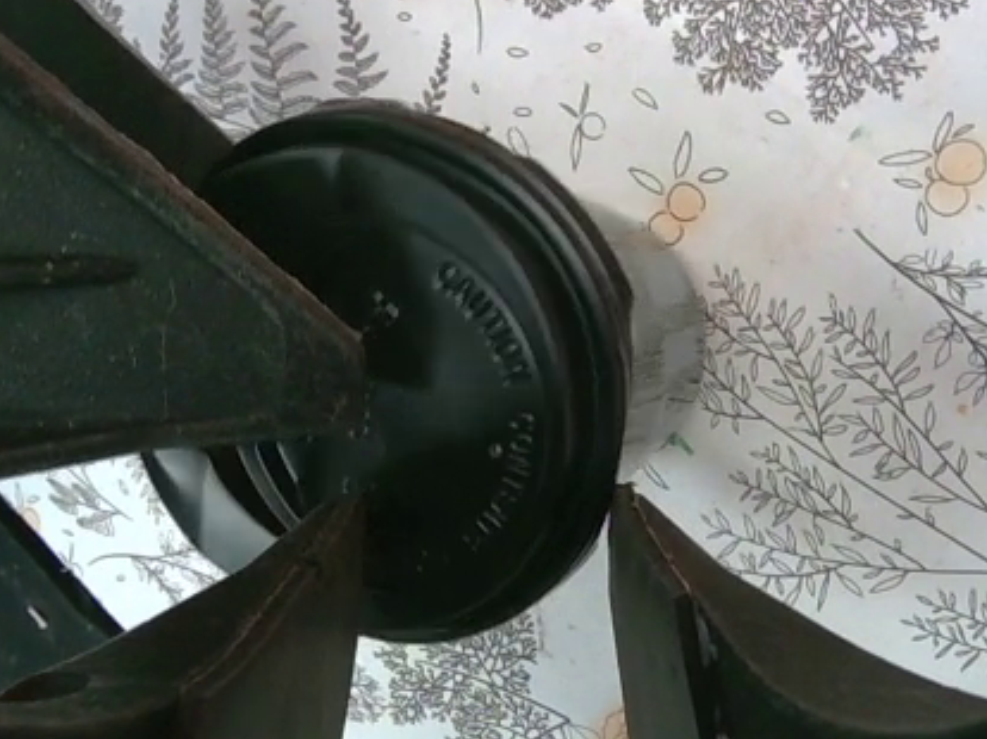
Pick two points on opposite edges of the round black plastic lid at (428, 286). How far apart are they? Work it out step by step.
Physical size ≈ 8.3 cm
Edge pixels: (390, 103), (498, 624)
Size in pixels = √((498 − 390)² + (624 − 103)²) = 532 px
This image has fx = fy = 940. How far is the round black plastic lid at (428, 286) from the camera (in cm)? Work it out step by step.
Depth = focal length × physical size ÷ size in pixels = 940 × 8.3 ÷ 532 = 14.7 cm
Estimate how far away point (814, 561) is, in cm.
22.3
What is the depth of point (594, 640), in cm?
25.1
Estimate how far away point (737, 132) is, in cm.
22.1
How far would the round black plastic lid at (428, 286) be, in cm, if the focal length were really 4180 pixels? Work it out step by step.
Depth = focal length × physical size ÷ size in pixels = 4180 × 8.3 ÷ 532 = 65.2 cm
